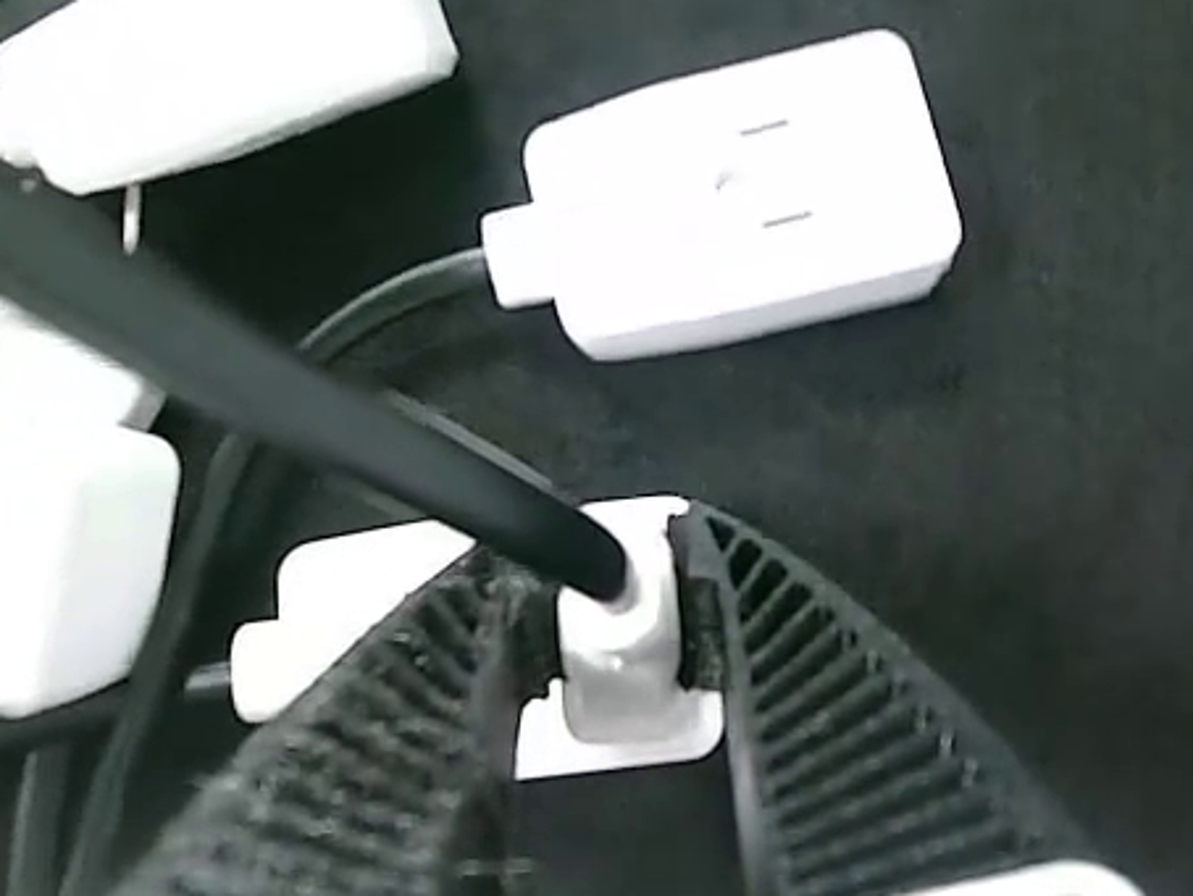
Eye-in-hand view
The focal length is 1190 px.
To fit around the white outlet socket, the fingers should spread thirty-two millimetres.
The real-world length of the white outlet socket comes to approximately fifty-six millimetres.
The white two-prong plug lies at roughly one hundred twenty millimetres from the camera.
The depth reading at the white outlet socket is one hundred forty-one millimetres.
